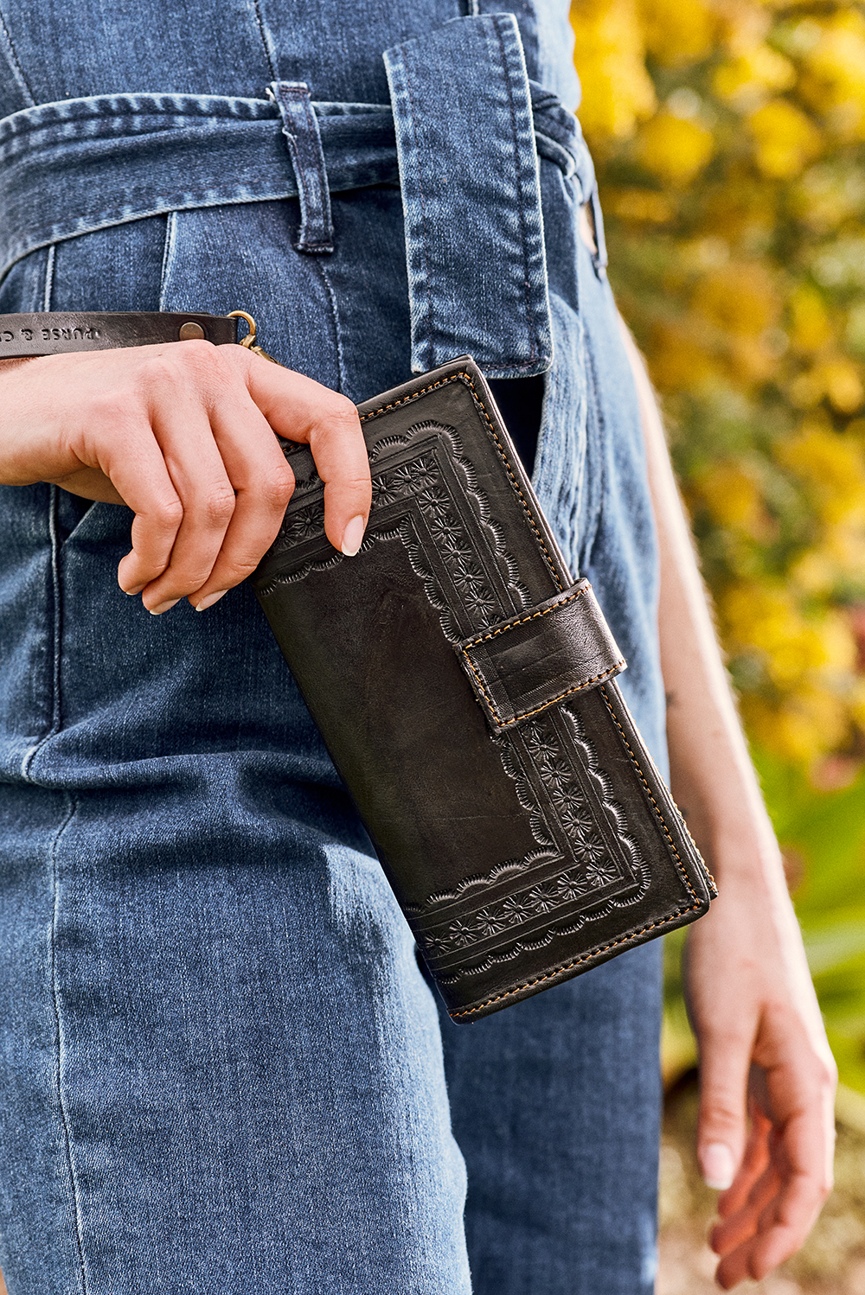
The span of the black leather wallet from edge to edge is 3.7 inches.
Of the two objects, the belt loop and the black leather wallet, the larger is the black leather wallet.
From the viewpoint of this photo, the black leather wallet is 16.1 inches away.
